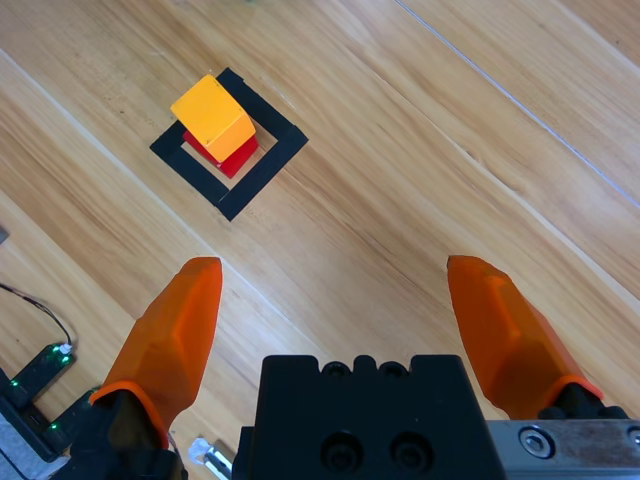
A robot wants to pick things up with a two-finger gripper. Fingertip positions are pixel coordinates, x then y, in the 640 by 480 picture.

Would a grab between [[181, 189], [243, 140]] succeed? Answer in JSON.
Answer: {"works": false, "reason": "finger_hits_object"}

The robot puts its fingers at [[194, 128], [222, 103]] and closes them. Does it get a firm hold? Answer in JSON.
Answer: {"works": false, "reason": "too_narrow"}

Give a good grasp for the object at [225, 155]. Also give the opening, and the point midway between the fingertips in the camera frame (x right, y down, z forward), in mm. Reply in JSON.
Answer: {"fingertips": [[188, 152], [247, 100]], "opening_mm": 60, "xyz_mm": [-79, -94, 302]}

